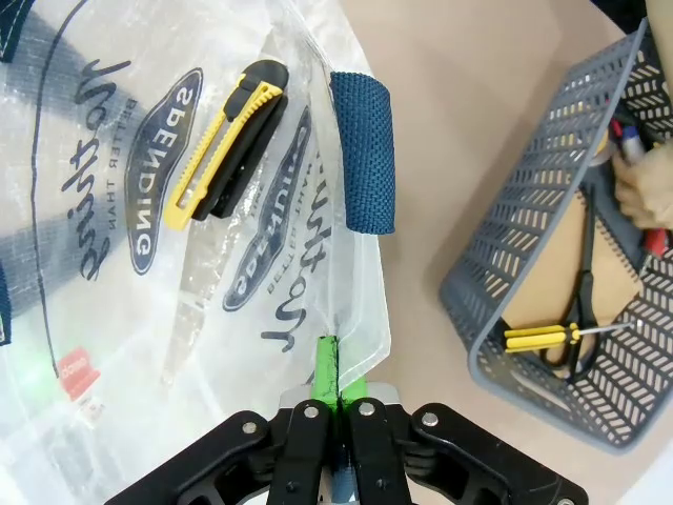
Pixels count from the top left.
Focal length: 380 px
Q: From this vantage point, how far off is the flat brown box seen at (558, 276)?
A: About 11 inches from the camera.
Q: For point (351, 433) and point (471, 176), whose distance to the camera is larger?
A: That's point (471, 176).
Q: Which is farther away in this picture, point (510, 425) or point (545, 488)?
A: I'd go with point (510, 425).
Q: The flat brown box seen at (558, 276) and point (483, 49): distance?
A: Estimated: 8 inches.
Q: Determine whether point (483, 49) is positioned at a distance of less than 6 inches from the camera.
A: No.
Q: Tell me how far it is between point (471, 176) and point (545, 488).
A: About 10 inches.
Q: Distance of point (525, 16) from the lens?
A: About 10 inches.
Q: Estimate how far from the lens point (591, 320) is.
A: 11 inches, roughly.
